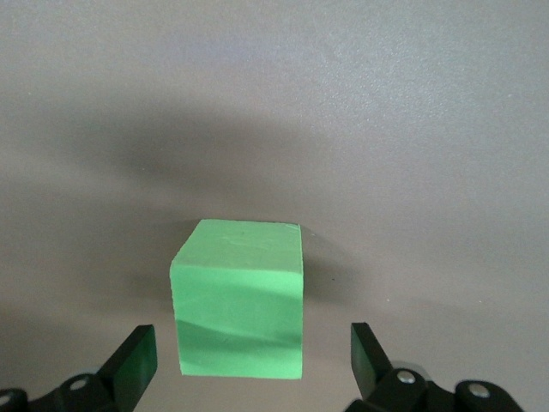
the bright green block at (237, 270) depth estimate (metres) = 0.14
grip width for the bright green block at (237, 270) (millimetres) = 57
